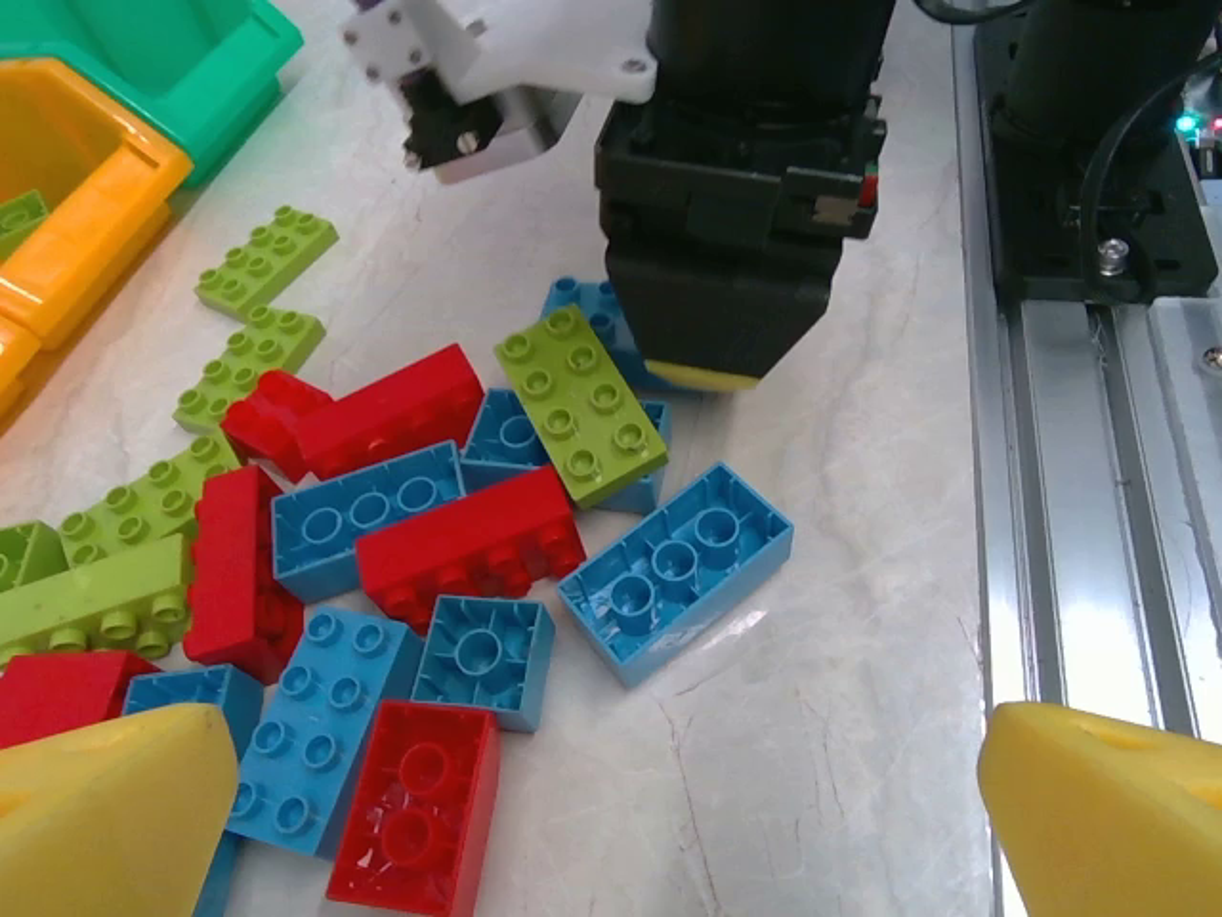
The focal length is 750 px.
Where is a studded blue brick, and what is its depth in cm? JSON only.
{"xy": [354, 660], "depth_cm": 21.5}
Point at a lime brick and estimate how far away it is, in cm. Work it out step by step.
Pixel: (600, 440)
Endpoints: (536, 429), (622, 381)
Span in the image = sqrt((622 - 536)^2 + (429 - 381)^2) = 98 px
True span: about 3.1 cm
Depth = focal length * true span / span in the image = 750 * 3.1 / 98 = 23.7 cm
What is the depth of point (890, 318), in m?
0.28
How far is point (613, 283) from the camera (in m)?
0.20
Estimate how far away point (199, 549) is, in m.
0.23
